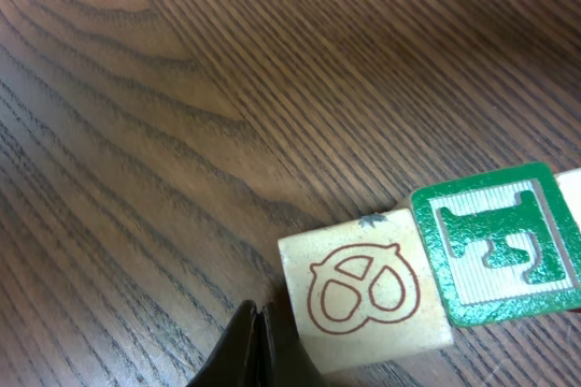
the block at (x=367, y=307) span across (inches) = 1.2
